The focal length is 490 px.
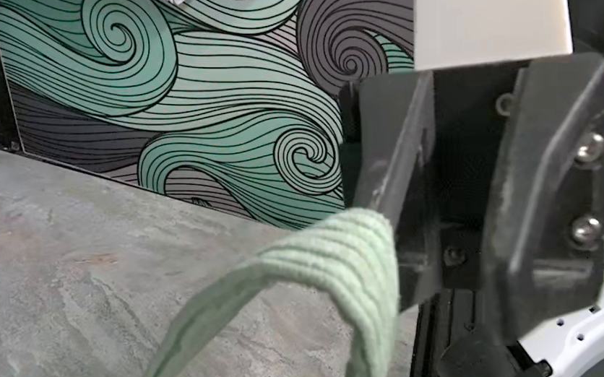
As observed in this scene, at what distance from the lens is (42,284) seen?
0.596 meters

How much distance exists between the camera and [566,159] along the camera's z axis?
0.333 ft

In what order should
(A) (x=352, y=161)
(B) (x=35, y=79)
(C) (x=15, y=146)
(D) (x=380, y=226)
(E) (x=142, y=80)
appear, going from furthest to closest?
(C) (x=15, y=146) > (B) (x=35, y=79) > (E) (x=142, y=80) > (A) (x=352, y=161) > (D) (x=380, y=226)

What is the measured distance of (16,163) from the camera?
2.553ft

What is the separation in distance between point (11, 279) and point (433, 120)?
59.4cm

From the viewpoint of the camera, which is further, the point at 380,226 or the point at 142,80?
the point at 142,80

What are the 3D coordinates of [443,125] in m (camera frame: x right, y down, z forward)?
(0.044, -0.018, 0.146)

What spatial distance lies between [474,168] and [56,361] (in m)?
0.502

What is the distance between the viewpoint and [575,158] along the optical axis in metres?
0.106

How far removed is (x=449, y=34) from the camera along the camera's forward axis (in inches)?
6.08

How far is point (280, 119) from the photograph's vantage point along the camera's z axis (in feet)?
2.324

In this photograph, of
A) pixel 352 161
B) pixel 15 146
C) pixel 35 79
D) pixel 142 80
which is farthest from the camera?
pixel 15 146

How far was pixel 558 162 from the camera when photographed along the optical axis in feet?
0.325

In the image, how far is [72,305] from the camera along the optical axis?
22.54 inches

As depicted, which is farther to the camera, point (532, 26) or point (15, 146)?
point (15, 146)

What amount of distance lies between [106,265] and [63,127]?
307 mm

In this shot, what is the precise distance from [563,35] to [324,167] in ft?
1.909

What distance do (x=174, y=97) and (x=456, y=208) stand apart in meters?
0.651

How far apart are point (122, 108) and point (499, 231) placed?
2.514 feet

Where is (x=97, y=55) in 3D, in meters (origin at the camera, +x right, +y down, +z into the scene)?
(-0.283, -0.174, 0.754)

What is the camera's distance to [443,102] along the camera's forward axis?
145mm

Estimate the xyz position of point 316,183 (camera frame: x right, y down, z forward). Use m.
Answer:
(0.027, -0.004, 0.739)

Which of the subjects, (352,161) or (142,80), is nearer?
(352,161)
